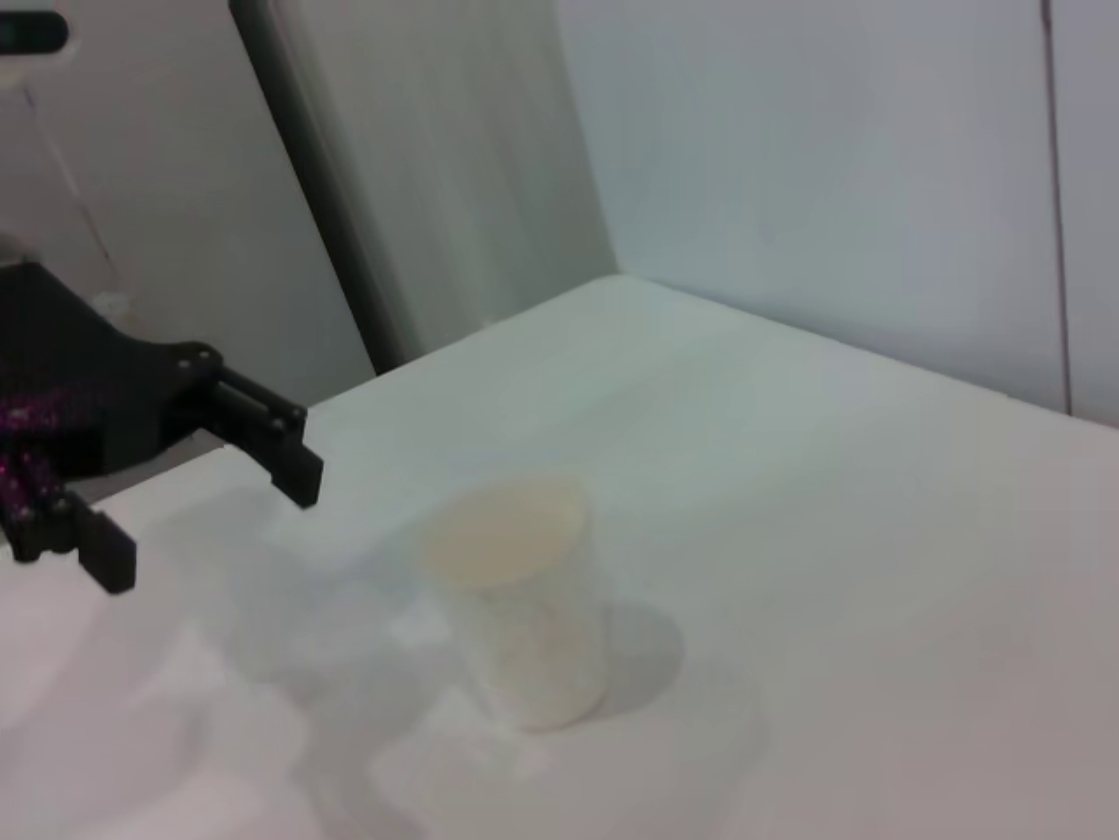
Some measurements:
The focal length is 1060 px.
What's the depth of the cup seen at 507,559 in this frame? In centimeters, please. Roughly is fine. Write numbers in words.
forty-three centimetres
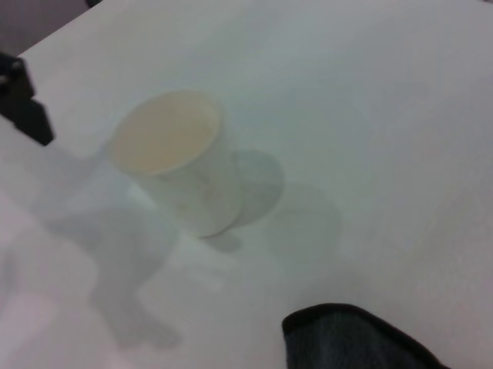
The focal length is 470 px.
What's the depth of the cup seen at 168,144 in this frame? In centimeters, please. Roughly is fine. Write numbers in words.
thirty-one centimetres
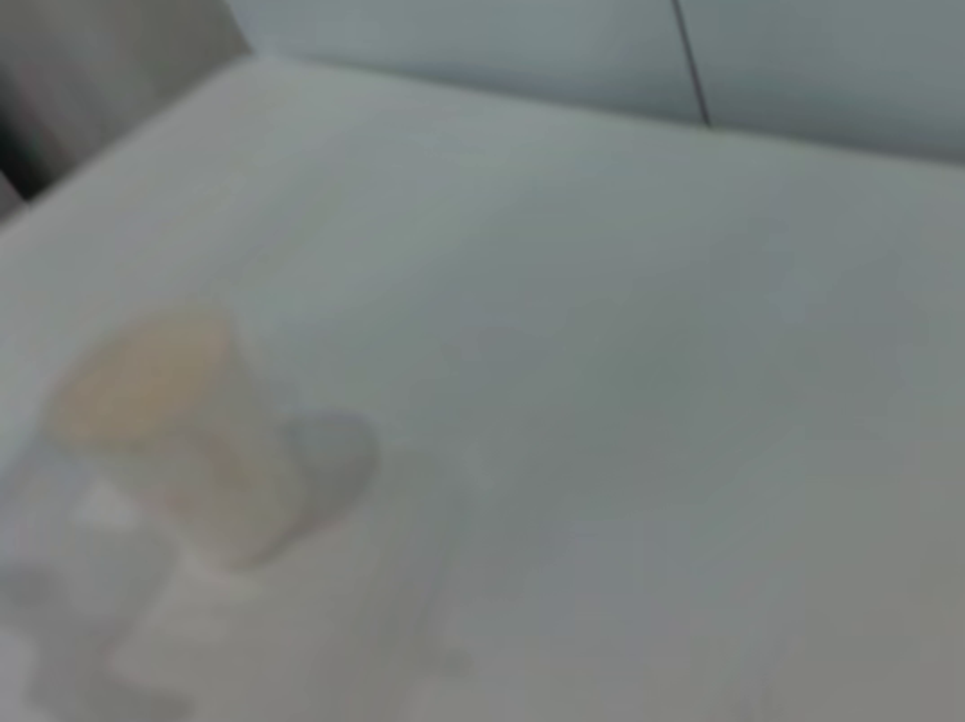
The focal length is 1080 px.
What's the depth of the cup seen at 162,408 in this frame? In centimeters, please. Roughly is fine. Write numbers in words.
forty-one centimetres
